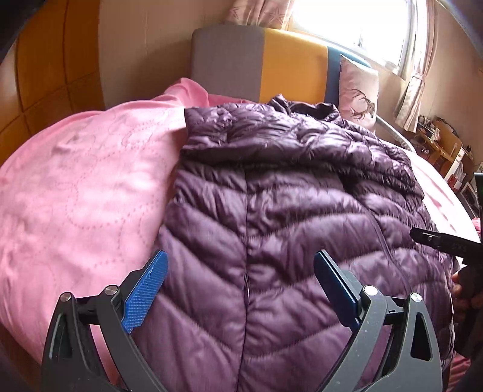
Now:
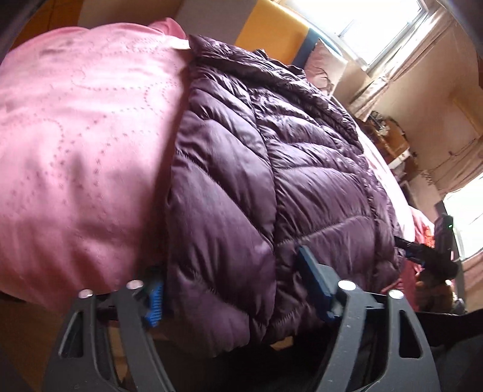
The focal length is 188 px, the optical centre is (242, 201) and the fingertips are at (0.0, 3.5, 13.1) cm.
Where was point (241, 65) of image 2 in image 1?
[234, 149]
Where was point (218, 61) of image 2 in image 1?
[205, 153]
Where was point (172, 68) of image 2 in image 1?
[161, 169]
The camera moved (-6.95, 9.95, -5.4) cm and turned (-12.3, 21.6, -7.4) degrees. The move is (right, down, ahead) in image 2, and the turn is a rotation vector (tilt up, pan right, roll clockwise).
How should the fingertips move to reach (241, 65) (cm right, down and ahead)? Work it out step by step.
Same point in image 1: (234, 149)
Lens distortion: noticeable, but triangulation still works here
With the camera's turn undone = (234, 149) rotated by (12.3, -21.6, 7.4) degrees = (165, 89)
Disparity in x = 165 - 241 = -76 px
Pixels from centre = 165 - 242 = -77 px
Depth = (focal length * move right - pixels from centre * move ahead) / disparity = (188 * (-6.95) - (-77) * (-5.4)) / (-76) = (-1306.6 - 415.8) / (-76) = -1722.4 / (-76) = 22.7 cm
Right of the camera: about -0.1 cm
Down from the camera: about -20.4 cm
Offset = (right, down, depth) - fingertips = (-0.1, -20.4, 22.7) - (0.0, 3.5, 13.1) = (-0.1, -23.9, 9.6) cm
Between the fingers? no
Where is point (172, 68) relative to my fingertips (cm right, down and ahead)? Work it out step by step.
Same point in image 1: (161, 169)
Lens distortion: too large to triangulate
Estimated depth: about 21.1 cm
Right of the camera: about -10.3 cm
Down from the camera: about -19.7 cm
Offset = (right, down, depth) - fingertips = (-10.3, -19.7, 21.1) - (0.0, 3.5, 13.1) = (-10.3, -23.2, 8.0) cm
Between the fingers? no
